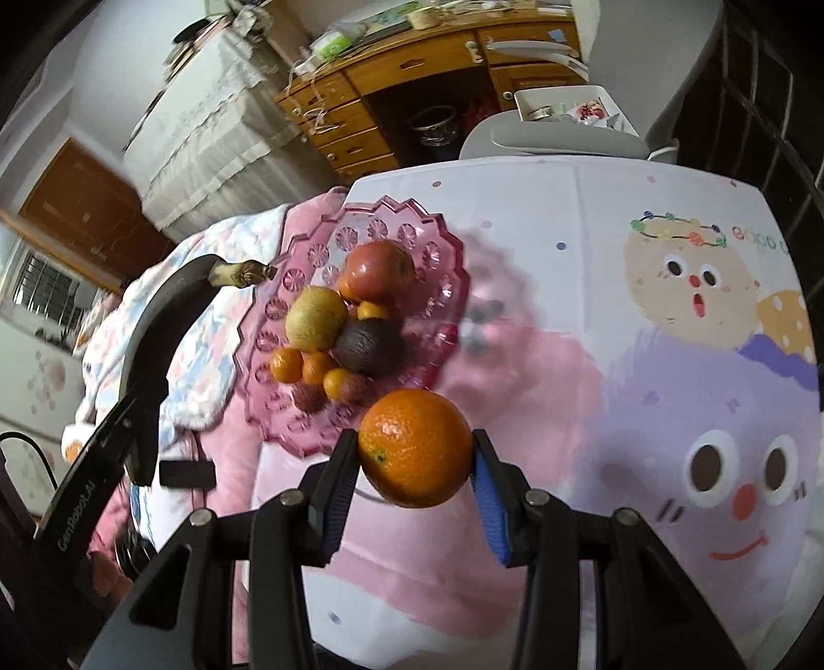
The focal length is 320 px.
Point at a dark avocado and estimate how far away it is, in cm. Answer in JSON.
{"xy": [370, 345], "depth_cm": 27.0}
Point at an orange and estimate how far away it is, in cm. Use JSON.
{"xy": [413, 436], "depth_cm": 10.0}
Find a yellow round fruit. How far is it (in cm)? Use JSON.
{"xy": [339, 375], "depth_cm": 29.0}
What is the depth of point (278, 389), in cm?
32.6
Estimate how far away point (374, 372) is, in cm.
28.0
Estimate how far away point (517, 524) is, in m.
0.064
